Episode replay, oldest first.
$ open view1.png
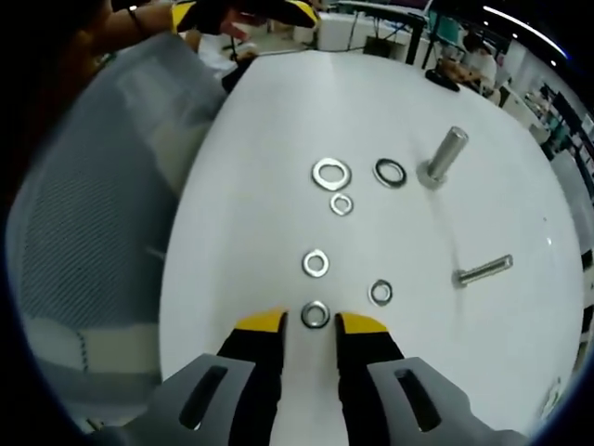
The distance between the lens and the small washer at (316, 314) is twelve centimetres.
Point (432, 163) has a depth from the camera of fifteen centimetres.
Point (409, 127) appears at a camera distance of twenty centimetres.
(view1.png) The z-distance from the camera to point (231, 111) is twenty-two centimetres.
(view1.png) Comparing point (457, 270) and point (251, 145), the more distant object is point (251, 145).
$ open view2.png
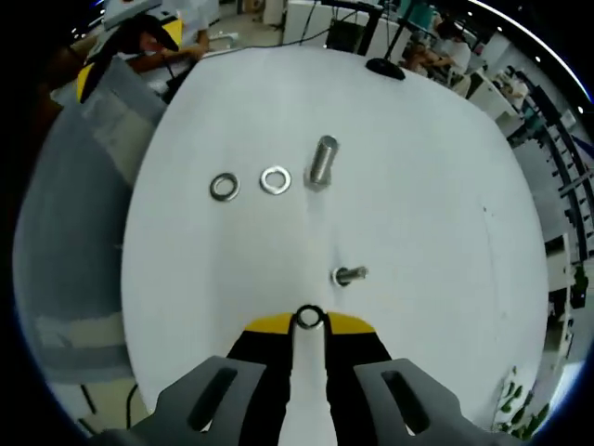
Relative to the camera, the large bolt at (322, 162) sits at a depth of eighteen centimetres.
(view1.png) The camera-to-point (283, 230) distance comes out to fifteen centimetres.
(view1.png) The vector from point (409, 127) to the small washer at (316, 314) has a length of twenty-four centimetres.
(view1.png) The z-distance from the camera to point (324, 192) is sixteen centimetres.
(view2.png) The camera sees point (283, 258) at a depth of nineteen centimetres.
